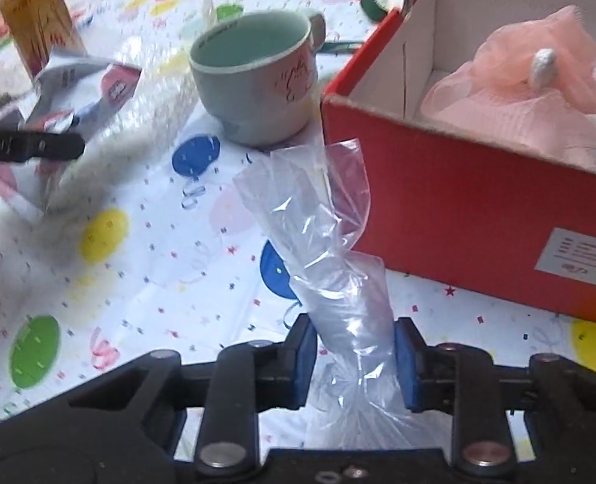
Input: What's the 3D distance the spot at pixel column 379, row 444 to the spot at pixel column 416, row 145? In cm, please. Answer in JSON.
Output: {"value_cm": 10.1}
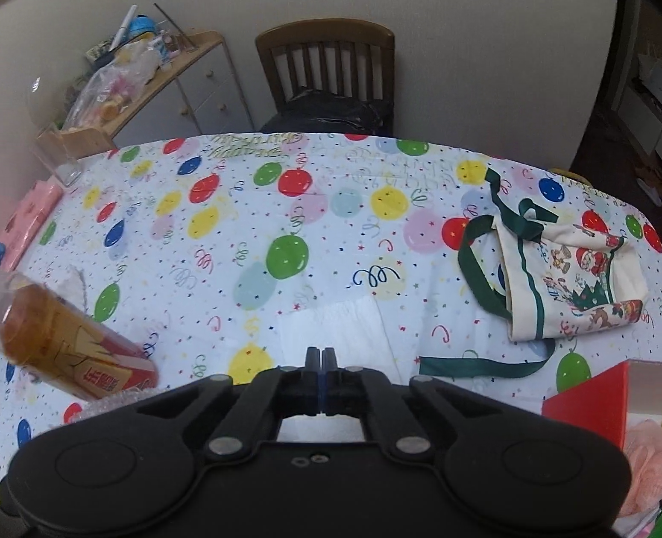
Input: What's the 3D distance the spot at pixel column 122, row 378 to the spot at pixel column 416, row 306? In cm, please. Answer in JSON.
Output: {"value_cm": 24.7}
